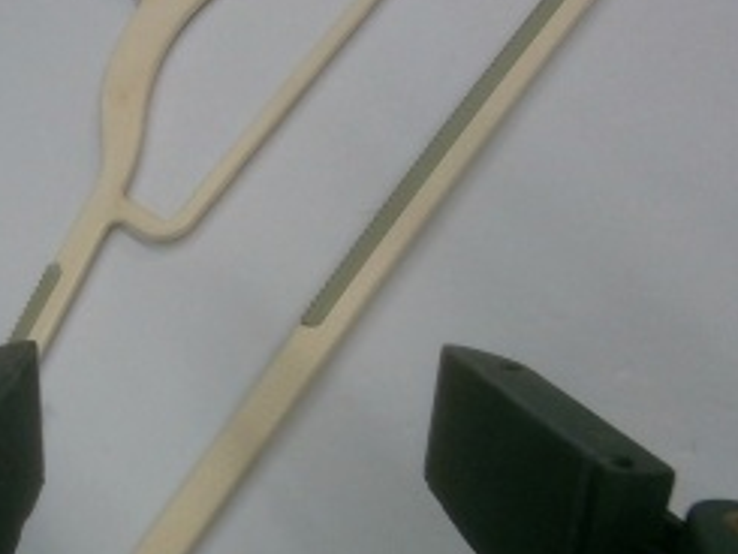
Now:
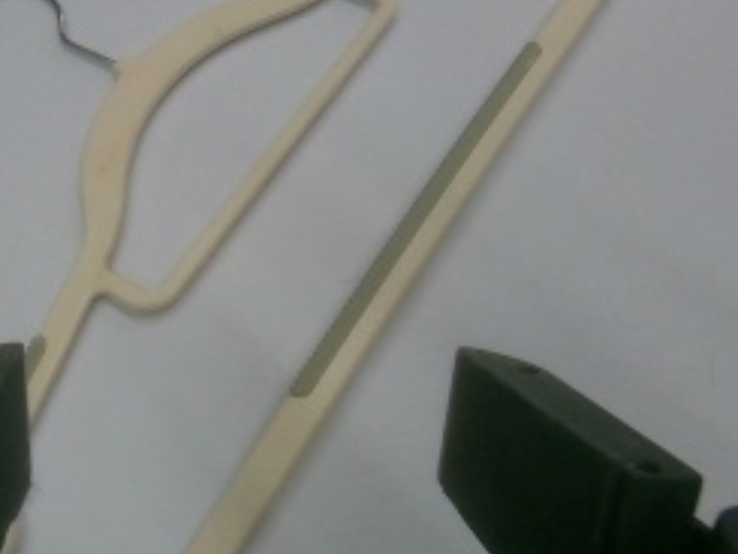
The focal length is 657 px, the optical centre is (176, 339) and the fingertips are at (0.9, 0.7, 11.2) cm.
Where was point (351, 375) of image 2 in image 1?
[364, 307]
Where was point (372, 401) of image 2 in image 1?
[383, 333]
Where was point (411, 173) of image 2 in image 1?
[434, 105]
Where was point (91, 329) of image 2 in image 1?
[106, 257]
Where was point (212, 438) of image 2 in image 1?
[221, 366]
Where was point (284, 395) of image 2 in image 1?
[295, 324]
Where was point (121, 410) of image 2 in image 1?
[133, 338]
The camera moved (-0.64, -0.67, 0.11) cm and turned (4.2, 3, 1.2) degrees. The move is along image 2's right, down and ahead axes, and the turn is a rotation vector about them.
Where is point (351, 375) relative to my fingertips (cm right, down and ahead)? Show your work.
Same point in image 1: (364, 307)
Lens distortion: small
Without the rotation = (364, 307) rotated by (-4.2, -3, -1.2) degrees = (327, 352)
Disparity in x = 327 - 351 = -24 px
Pixels from centre = 327 - 176 = 151 px
Depth = (focal length · move right - pixels from centre · move ahead) / disparity = (657 · (-0.64) - 151 · 0.11) / (-24) = (-420.48 - 16.61) / (-24) = -437.09 / (-24) = 18.2 cm
Right of the camera = (x - centre x) · depth / focal length = (351 - 176) · 18.2 / 657 = 4.8 cm
Down from the camera = (y - centre y) · depth / focal length = (375 - 339) · 18.2 / 657 = 1.0 cm
Offset = (right, down, depth) - fingertips = (4.8, 1.0, 18.2) - (0.9, 0.7, 11.2) = (3.9, 0.3, 7.0) cm
If I closed now, would that point be between the fingertips? no
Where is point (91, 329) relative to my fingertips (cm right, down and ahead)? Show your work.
Same point in image 1: (106, 257)
Lens distortion: small
Without the rotation = (106, 257) rotated by (-4.2, -3, -1.2) degrees = (70, 307)
Disparity in y = 307 - 329 = -22 px
Pixels from centre = 307 - 339 = -32 px
Depth = (focal length · move down - pixels from centre · move ahead) / disparity = (657 · (-0.67) - (-32) · 0.11) / (-22) = (-440.19 - (-3.52)) / (-22) = -436.67 / (-22) = 19.8 cm
Right of the camera = (x - centre x) · depth / focal length = (91 - 176) · 19.8 / 657 = -2.6 cm
Down from the camera = (y - centre y) · depth / focal length = (329 - 339) · 19.8 / 657 = -0.3 cm
Offset = (right, down, depth) - fingertips = (-2.6, -0.3, 19.8) - (0.9, 0.7, 11.2) = (-3.5, -1.0, 8.6) cm
If I closed now, would that point be between the fingertips? no
